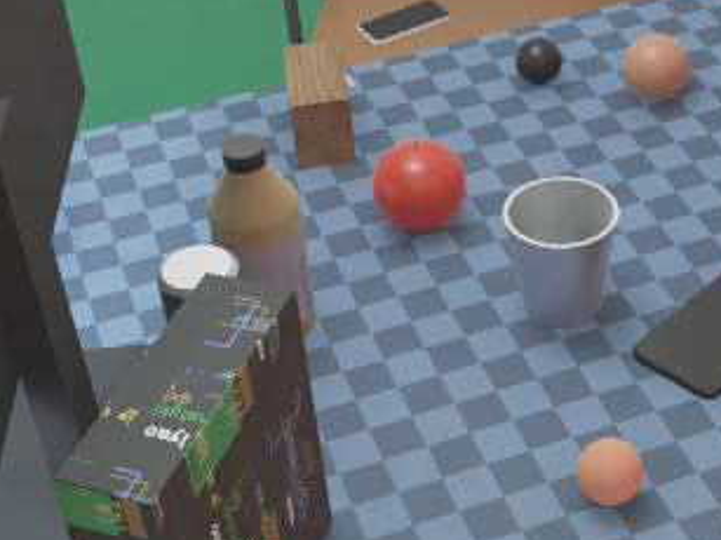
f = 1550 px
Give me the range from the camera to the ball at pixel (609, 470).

96.8 centimeters

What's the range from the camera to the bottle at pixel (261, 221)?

107.3 centimeters

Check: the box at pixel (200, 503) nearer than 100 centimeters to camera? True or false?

true

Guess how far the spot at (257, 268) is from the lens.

109.5 centimeters

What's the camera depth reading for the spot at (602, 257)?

108.8 centimeters

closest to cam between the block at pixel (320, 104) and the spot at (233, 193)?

the spot at (233, 193)

